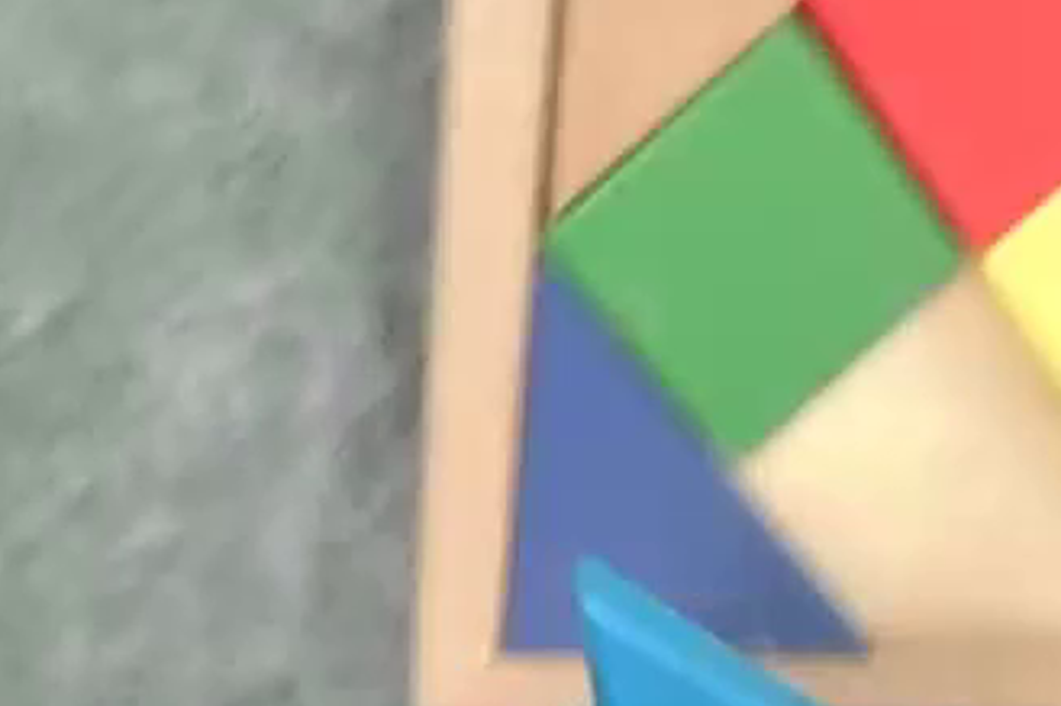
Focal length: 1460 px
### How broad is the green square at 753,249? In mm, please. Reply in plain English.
I'd say 39 millimetres.

